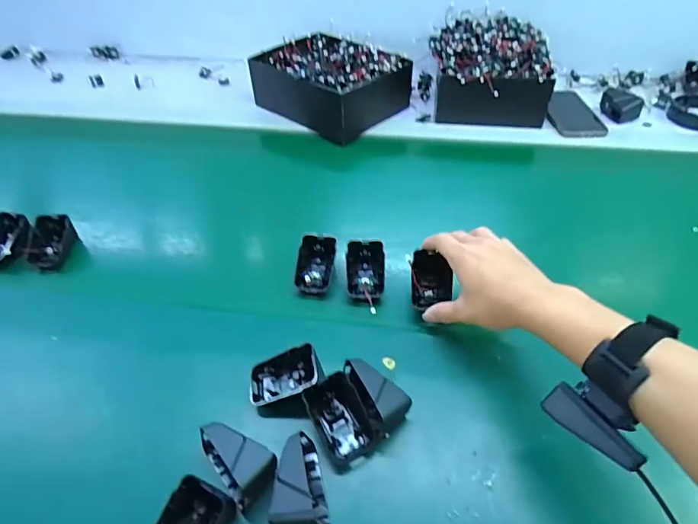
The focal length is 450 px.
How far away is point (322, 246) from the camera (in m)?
0.53

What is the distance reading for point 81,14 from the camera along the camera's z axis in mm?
1012

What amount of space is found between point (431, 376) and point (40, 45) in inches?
45.36

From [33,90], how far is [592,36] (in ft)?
3.62

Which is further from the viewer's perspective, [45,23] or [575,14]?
[45,23]

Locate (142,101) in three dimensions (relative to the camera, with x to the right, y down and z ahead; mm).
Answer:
(-415, -323, 902)

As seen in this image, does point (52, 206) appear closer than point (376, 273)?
No

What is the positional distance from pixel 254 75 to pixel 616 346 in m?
0.72

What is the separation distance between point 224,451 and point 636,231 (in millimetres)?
1270

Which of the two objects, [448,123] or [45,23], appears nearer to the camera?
[448,123]

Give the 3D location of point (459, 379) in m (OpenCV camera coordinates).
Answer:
(0.107, 0.114, 0.434)

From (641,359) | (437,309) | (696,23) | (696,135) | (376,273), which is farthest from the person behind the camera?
(696,23)

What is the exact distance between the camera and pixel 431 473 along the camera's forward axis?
371mm

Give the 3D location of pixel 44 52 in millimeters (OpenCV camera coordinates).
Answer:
(-684, -470, 1007)

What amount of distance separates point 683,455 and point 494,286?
0.17 meters

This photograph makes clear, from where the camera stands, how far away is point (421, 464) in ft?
1.24

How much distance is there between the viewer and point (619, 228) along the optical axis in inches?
49.60

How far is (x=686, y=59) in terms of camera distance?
0.85 meters

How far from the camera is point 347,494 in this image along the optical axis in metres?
0.36

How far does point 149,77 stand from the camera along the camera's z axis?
89.9 cm

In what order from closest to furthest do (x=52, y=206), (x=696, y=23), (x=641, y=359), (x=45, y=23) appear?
(x=641, y=359)
(x=696, y=23)
(x=45, y=23)
(x=52, y=206)

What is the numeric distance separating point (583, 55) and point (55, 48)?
3.737 ft

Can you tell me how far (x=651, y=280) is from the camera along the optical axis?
125.1 centimetres
